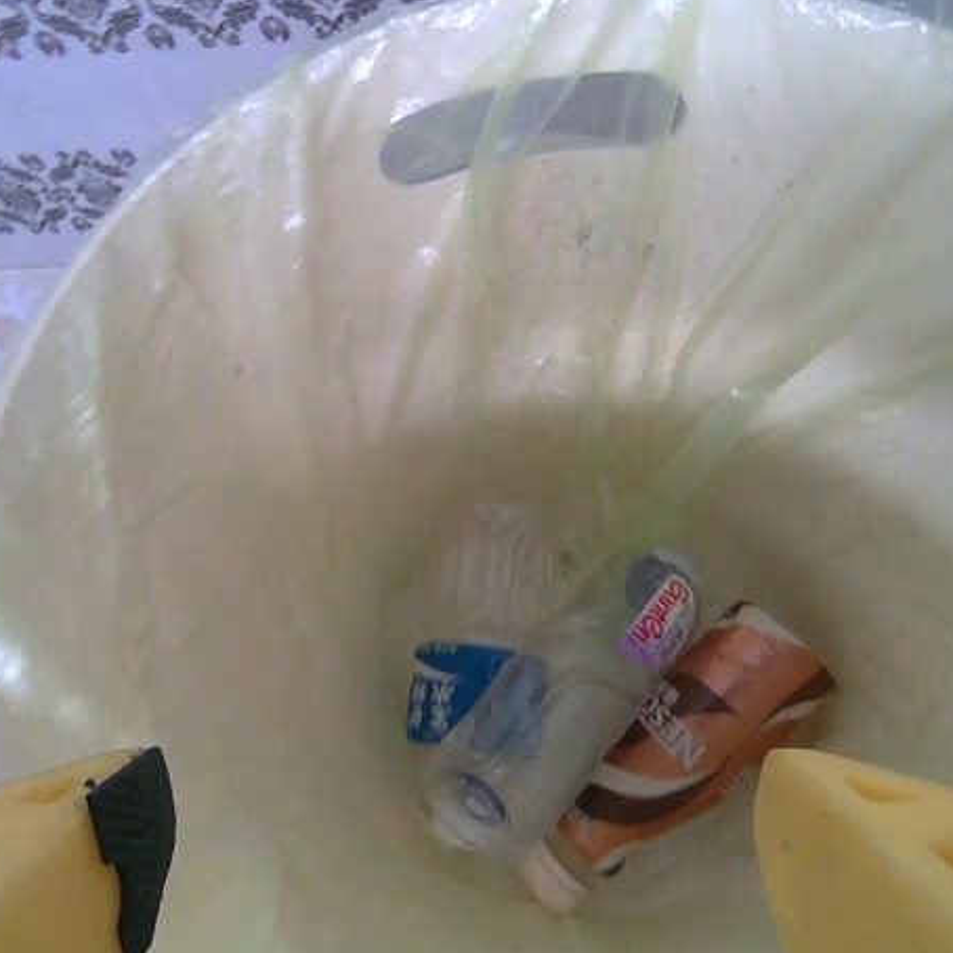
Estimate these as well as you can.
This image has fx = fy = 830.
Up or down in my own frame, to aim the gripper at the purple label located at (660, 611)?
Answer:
down
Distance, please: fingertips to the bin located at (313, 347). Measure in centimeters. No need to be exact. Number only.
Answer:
20
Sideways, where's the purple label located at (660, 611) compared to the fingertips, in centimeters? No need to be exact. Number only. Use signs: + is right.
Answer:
10
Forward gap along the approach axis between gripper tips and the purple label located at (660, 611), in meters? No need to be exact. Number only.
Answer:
0.26
